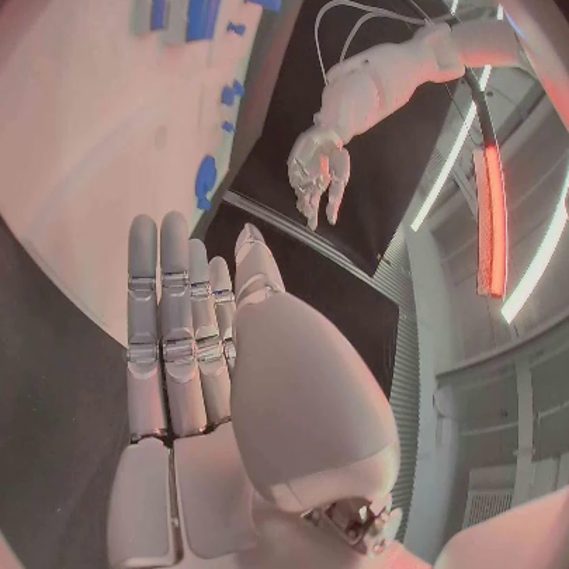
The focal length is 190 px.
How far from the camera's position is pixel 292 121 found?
80.8 cm

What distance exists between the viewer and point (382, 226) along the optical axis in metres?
1.061

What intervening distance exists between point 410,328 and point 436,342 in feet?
1.823

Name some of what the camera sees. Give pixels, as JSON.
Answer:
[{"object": "glowing red-orange band", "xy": [491, 177]}]

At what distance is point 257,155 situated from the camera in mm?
897

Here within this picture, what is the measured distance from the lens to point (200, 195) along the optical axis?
11.08 inches

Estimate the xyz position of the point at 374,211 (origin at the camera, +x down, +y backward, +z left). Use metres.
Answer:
(-0.342, -1.007, -0.519)

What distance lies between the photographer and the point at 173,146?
163 millimetres

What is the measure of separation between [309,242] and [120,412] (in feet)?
3.622

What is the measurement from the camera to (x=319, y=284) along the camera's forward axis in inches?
42.29

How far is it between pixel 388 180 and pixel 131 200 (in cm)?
108.4

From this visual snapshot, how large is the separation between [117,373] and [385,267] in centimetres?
175.8

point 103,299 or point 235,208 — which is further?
point 235,208

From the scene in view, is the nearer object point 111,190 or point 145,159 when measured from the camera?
point 111,190

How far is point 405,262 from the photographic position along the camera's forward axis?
5.781 ft

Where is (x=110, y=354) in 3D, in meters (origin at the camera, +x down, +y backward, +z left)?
(0.063, -0.157, 0.204)

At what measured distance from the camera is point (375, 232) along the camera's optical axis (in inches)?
43.11
